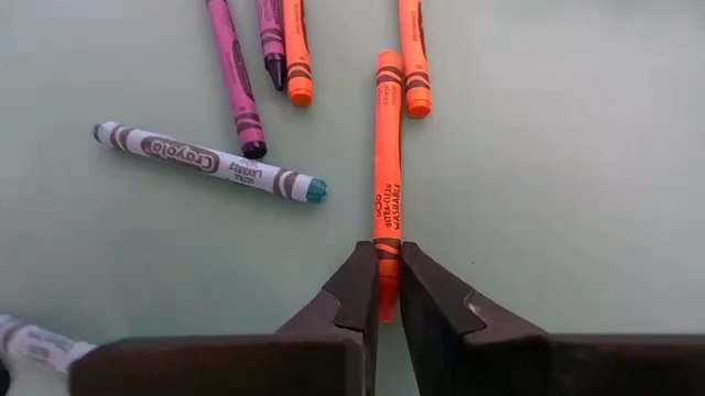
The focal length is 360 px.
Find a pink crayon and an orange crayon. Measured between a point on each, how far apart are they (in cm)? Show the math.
Pink crayon: pixel (250, 133), depth ≈ 10.5 cm
Orange crayon: pixel (390, 77), depth ≈ 11.0 cm
Offset in the image plane ≈ 4.6 cm
Depth offset = 11.0 - 10.5 = 0.5 cm
Distance = √(offset in the image plane² + depth offset²) = √(4.6² + 0.5²) = 4.6 cm
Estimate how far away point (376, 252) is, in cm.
9.7
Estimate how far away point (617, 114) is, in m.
0.109
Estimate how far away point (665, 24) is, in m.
0.116
